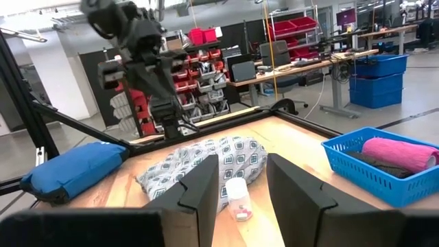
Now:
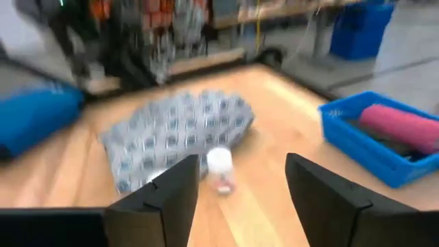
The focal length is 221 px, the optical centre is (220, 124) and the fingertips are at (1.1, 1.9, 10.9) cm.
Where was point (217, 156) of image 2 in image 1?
[234, 185]
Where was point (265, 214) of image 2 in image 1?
[278, 234]
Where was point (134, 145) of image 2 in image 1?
[166, 178]
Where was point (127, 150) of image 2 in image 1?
[161, 182]
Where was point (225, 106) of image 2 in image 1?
[241, 146]
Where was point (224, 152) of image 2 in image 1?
[240, 180]
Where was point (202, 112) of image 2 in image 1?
[221, 152]
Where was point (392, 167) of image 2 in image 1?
[388, 187]
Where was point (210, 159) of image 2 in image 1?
[229, 189]
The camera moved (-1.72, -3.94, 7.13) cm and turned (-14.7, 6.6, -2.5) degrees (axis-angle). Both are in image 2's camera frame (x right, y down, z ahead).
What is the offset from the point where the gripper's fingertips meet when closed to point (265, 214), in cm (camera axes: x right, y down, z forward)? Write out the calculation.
In image 1: (278, 234)
Lens distortion: small
Without the rotation = (278, 234) rotated by (14.7, -6.6, 2.5) degrees = (244, 170)
Disparity in y = 170 - 214 = -44 px
Pixels from centre = 170 - 124 = 46 px
Depth = (focal length * move down - pixels from centre * move ahead) / disparity = (221 * (-3.94) - 46 * 7.13) / (-44) = (-870.74 - 327.98) / (-44) = -1198.72 / (-44) = 27.2 cm
Right of the camera ≈ 5.7 cm
Down from the camera ≈ 11.2 cm
Offset = (right, down, depth) - fingertips = (5.7, 11.2, 27.2) - (1.1, 1.9, 10.9) = (4.6, 9.3, 16.3) cm
Between the fingers? no
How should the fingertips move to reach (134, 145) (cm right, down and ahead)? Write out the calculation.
In image 1: (166, 178)
Lens distortion: small
Without the rotation = (166, 178) rotated by (14.7, -6.6, 2.5) degrees = (139, 118)
Disparity in y = 118 - 145 = -27 px
Pixels from centre = 118 - 124 = -6 px
Depth = (focal length * move down - pixels from centre * move ahead) / disparity = (221 * (-3.94) - (-6) * 7.13) / (-27) = (-870.74 - (-42.78)) / (-27) = -827.96 / (-27) = 30.7 cm
Right of the camera = (x - centre x) * depth / focal length = (134 - 220) * 30.7 / 221 = -11.9 cm
Down from the camera = (y - centre y) * depth / focal length = (145 - 124) * 30.7 / 221 = 2.9 cm
Offset = (right, down, depth) - fingertips = (-11.9, 2.9, 30.7) - (1.1, 1.9, 10.9) = (-13.0, 1.0, 19.8) cm
Between the fingers? no
